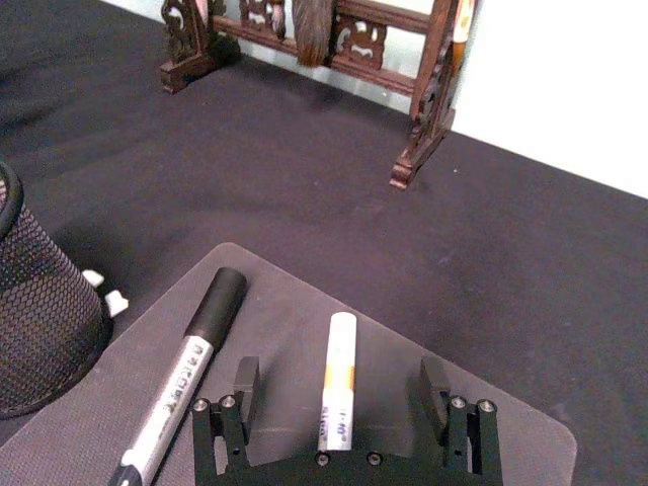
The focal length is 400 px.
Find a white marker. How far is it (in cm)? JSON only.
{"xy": [336, 422], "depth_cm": 18.1}
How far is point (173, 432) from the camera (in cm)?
18.4
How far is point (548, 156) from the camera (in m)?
0.324
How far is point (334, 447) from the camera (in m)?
0.174
